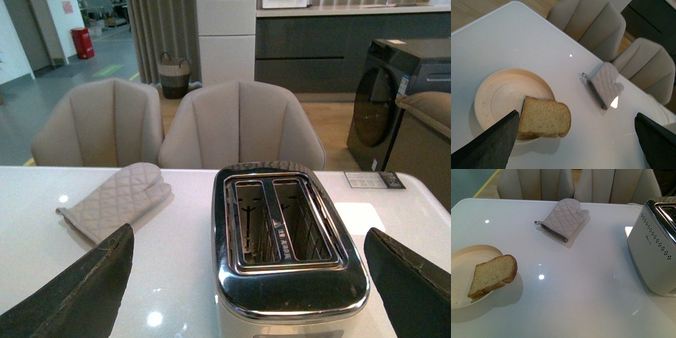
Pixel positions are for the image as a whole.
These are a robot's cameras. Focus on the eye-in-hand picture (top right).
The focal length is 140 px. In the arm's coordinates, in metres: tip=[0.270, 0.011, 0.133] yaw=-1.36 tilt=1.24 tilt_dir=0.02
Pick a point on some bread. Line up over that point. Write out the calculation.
Bread: at (544, 118)
Spot straight below the gripper: (497, 168)
Gap right in the picture ≈ 0.079 m
Gap up in the picture ≈ 0.119 m
Picture right, in the arm's axes = (cos(yaw), sin(yaw)) = (cos(-1.36), sin(-1.36)) = (0.209, -0.978)
Picture up, in the arm's axes = (-sin(yaw), cos(yaw)) = (0.978, 0.209)
Move = gap right × picture right + gap up × picture up = 0.079 × (0.209, -0.978) + 0.119 × (0.978, 0.209) = (0.133, -0.052) m
New position = tip + move = (0.270, 0.011) + (0.133, -0.052) = (0.403, -0.041) m
Distance to move = √(0.133² + (-0.052)²) = 0.143 m
Already lined up (within 0.02 m)? 0.143 ≥ 0.02, so no
